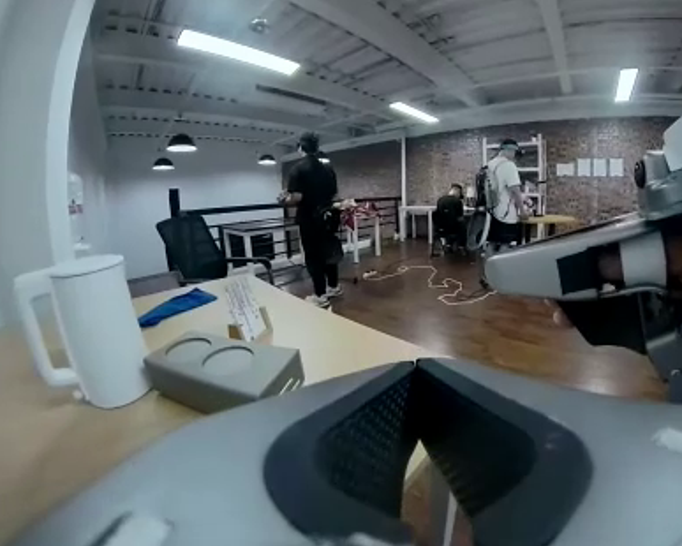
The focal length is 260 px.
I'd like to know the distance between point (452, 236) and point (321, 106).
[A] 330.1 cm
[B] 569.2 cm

A

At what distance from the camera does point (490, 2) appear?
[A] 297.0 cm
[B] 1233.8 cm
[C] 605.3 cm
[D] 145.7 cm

D

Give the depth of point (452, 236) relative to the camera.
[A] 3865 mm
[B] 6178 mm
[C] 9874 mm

A

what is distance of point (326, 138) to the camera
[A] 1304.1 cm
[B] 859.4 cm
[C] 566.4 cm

C

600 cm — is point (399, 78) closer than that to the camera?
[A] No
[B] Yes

B

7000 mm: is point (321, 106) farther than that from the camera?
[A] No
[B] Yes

A

